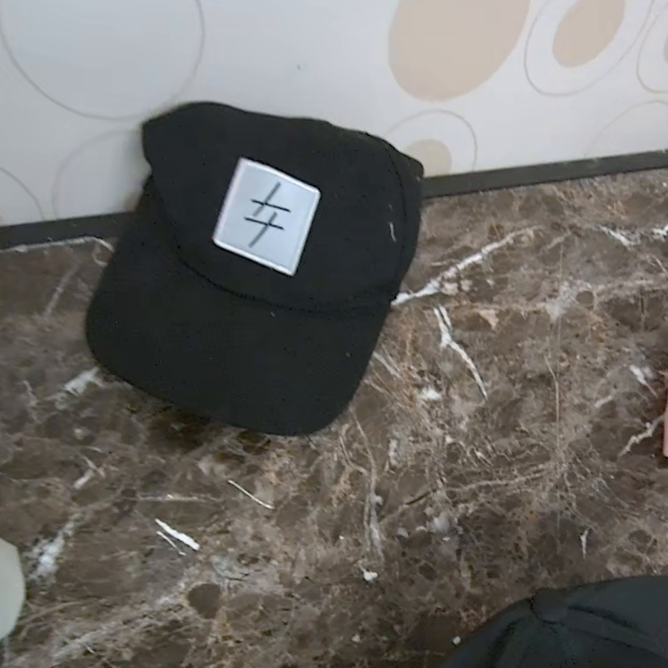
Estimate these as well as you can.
Along the viewing direction, how far away is the close black cap near 265,249? Report lengths in inches. Just the number.

13.8

How much is the width of the close black cap near 265,249? Report lengths in inches. Just the number.

6.6

